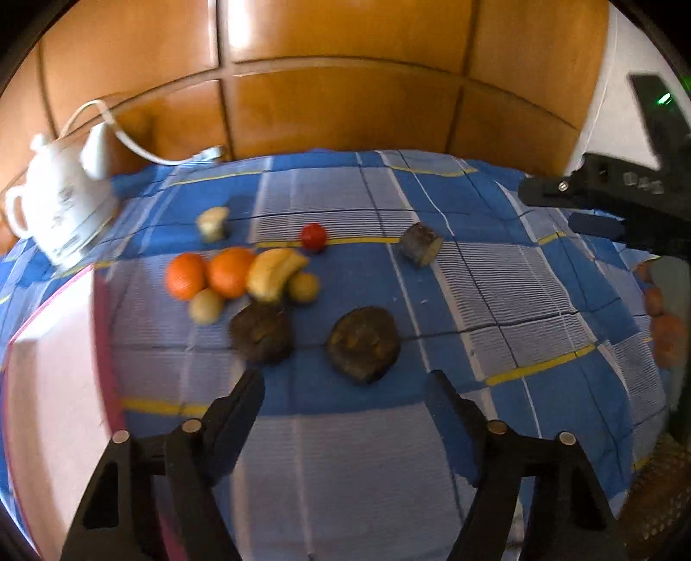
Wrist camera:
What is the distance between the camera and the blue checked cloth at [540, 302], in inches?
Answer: 8.6 inches.
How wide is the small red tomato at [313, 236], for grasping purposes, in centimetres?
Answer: 2.5 centimetres.
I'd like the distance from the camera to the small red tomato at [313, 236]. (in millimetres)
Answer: 227 millimetres.
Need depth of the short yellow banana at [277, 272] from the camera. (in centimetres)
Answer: 17.9 centimetres.
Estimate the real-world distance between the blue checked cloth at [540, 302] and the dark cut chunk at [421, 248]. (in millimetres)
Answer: 144 millimetres.
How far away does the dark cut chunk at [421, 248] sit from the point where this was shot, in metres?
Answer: 0.218 metres.
